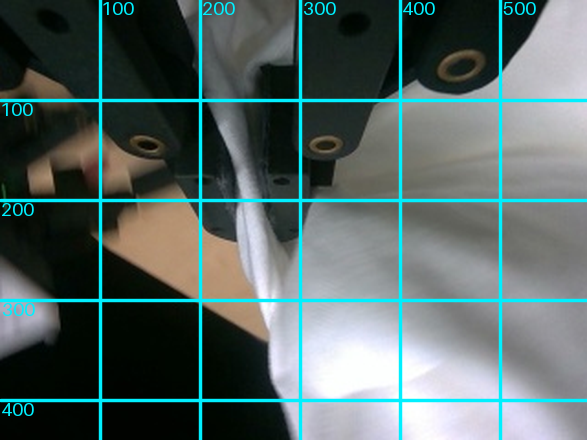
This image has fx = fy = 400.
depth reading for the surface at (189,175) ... 7.8cm.
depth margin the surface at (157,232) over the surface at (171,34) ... 37.2cm.
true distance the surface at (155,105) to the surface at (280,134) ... 2.6cm.
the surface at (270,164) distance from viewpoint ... 7.7cm.
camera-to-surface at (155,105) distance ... 5.9cm.
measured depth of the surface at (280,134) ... 7.8cm.
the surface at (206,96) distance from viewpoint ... 7.8cm.
